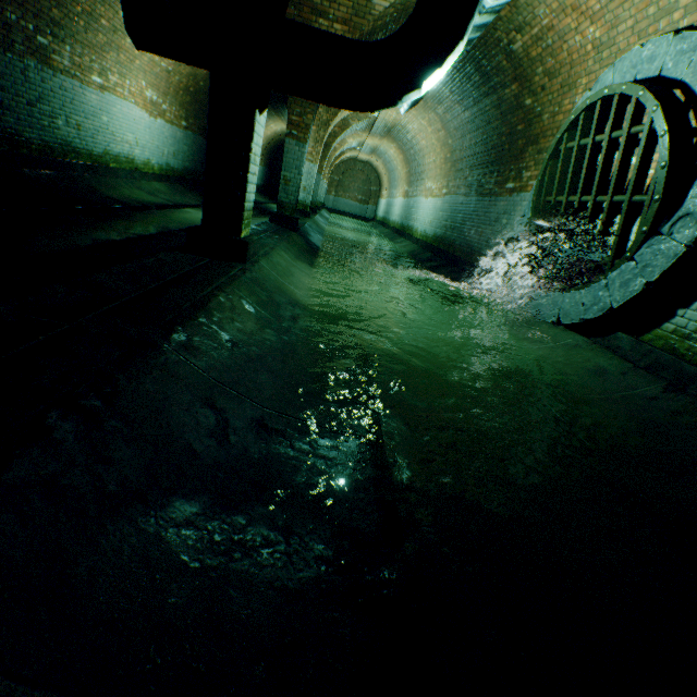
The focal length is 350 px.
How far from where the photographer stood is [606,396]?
11.2ft

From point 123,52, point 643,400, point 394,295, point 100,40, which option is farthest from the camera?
point 123,52

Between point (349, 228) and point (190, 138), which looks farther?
point (349, 228)

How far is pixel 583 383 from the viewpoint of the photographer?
12.0 ft

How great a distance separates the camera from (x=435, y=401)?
293 cm

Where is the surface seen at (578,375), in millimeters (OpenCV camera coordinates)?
(2531, 293, 3830)

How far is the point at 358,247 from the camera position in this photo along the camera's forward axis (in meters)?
12.4

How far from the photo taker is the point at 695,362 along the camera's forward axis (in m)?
3.36

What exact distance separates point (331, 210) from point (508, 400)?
30977mm

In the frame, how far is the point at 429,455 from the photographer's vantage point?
2.22m

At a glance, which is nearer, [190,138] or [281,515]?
[281,515]

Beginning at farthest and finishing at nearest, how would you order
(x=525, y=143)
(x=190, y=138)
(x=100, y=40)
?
(x=190, y=138)
(x=100, y=40)
(x=525, y=143)

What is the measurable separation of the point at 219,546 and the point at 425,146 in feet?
52.6

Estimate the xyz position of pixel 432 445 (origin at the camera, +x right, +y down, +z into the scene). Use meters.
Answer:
(0.56, 0.65, 2.33)

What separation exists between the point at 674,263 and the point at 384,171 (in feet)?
83.0

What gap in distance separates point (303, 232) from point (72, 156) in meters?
5.32

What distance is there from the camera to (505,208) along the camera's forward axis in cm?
766

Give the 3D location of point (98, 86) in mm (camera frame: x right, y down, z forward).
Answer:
(-5799, -6077, 8086)

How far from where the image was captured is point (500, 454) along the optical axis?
7.97 feet

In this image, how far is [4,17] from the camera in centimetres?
570

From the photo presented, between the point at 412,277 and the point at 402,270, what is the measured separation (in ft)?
4.09

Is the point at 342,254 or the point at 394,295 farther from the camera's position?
the point at 342,254

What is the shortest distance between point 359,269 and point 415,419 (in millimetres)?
6072
